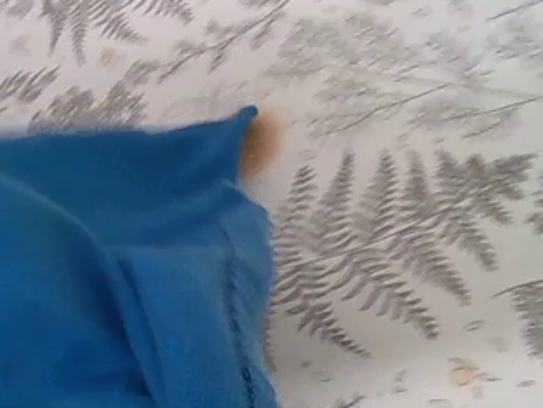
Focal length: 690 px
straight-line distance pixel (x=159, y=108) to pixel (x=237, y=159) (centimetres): 6.6
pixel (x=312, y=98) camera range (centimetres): 35.5
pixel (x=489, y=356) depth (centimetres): 27.6
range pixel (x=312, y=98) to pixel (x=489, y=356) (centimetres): 15.5
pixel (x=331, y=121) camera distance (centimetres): 34.6
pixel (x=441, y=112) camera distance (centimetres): 32.8
